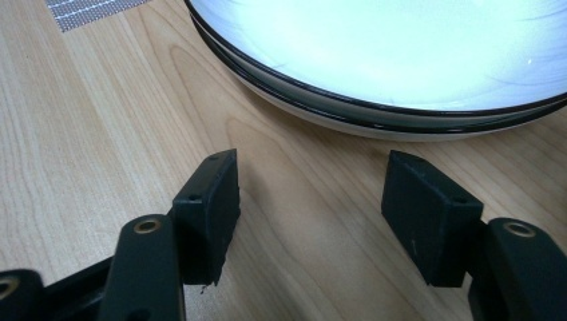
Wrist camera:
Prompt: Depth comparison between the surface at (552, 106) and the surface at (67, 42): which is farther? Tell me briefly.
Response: The surface at (67, 42) is the more distant one.

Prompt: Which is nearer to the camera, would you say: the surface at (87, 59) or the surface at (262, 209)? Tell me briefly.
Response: It looks like the surface at (262, 209) is nearer.

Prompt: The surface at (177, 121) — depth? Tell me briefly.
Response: 12.8 centimetres or so.

